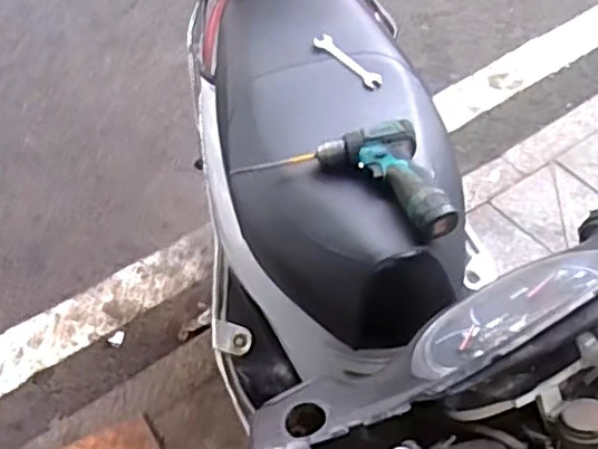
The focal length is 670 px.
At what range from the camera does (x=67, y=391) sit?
1560mm

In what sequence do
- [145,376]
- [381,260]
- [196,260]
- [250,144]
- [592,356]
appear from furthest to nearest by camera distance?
[196,260]
[145,376]
[250,144]
[381,260]
[592,356]

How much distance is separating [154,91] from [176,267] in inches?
27.28

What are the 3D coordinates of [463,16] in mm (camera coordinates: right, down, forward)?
(578, -731, 2346)

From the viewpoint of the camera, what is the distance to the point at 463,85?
7.015 feet

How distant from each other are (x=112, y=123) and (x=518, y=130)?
1.243m

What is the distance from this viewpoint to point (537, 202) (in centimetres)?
192.8

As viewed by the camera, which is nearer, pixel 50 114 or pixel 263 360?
pixel 263 360

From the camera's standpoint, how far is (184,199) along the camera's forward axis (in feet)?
6.316

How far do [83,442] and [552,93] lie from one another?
168.3 cm

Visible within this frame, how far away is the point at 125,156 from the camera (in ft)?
6.553

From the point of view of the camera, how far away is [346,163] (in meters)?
0.943

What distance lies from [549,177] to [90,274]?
133.9cm

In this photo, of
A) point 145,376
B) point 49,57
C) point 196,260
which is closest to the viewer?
point 145,376

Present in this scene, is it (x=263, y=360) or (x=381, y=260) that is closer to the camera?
(x=381, y=260)

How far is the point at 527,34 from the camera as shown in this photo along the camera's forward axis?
228.9 cm

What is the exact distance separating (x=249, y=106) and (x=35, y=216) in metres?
1.055

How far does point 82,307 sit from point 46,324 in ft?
0.294

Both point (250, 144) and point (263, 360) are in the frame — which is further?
point (263, 360)

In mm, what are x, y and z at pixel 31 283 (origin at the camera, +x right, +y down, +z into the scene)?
(-679, 149, 1738)

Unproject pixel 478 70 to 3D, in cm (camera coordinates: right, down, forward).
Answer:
(58.5, -50.2, 218.2)

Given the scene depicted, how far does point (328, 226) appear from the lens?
922mm

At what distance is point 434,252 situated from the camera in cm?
88.1
